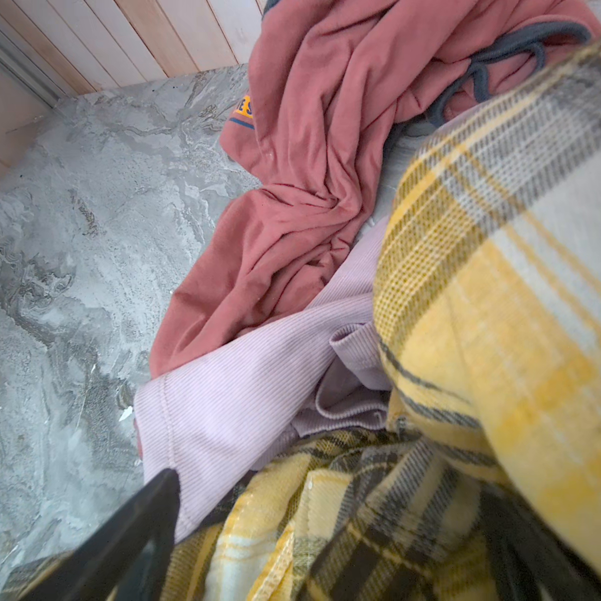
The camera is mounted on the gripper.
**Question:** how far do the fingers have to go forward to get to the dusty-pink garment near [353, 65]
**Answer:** 148 mm

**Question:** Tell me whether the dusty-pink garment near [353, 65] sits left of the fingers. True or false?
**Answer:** false

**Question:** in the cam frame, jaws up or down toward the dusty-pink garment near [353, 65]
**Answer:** up

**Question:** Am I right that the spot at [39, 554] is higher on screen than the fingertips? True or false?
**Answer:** false

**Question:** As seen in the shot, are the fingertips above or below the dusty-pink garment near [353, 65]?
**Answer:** below

